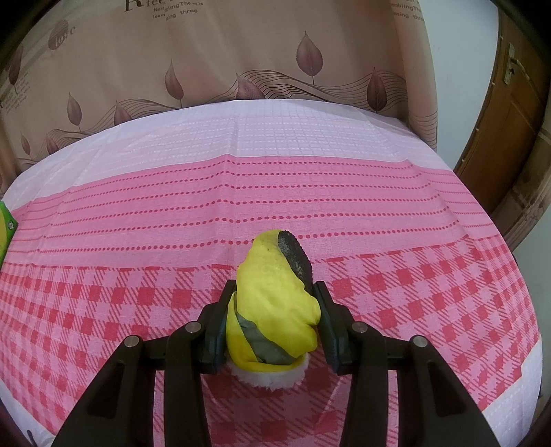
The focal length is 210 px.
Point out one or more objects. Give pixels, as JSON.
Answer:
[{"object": "wooden door", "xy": [509, 120]}]

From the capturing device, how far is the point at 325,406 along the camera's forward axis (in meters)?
0.10

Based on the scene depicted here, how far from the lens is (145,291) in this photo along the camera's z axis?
0.14m

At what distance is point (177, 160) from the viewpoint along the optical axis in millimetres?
228

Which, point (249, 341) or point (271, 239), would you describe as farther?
point (271, 239)

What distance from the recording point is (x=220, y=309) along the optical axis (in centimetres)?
9.1

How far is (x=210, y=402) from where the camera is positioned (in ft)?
0.31

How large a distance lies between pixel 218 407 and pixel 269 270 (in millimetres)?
93

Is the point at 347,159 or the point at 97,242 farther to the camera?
the point at 347,159

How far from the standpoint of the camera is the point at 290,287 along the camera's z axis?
0.300 ft

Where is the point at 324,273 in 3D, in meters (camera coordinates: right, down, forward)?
(0.037, 0.029, 0.153)

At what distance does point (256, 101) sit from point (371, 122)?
0.772 feet

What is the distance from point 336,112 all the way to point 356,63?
0.467 feet

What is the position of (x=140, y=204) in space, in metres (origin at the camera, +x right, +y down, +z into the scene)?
(-0.138, -0.032, 0.188)

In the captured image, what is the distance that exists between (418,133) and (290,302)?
488 mm

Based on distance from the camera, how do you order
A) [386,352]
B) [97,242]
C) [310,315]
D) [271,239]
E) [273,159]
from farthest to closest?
1. [273,159]
2. [97,242]
3. [271,239]
4. [310,315]
5. [386,352]

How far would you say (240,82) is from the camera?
34.9 cm

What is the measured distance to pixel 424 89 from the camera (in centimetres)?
27.3
